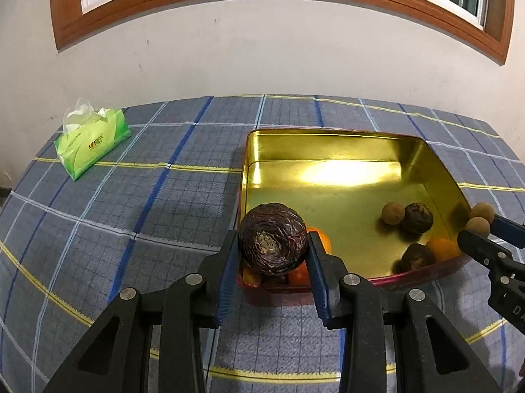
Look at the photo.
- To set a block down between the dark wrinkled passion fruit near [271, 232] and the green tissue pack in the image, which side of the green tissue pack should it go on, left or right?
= right
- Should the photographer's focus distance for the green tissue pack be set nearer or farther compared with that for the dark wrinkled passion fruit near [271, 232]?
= farther
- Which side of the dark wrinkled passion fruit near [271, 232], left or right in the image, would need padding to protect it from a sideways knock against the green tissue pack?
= left
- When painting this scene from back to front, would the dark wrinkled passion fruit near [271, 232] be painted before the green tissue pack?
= no
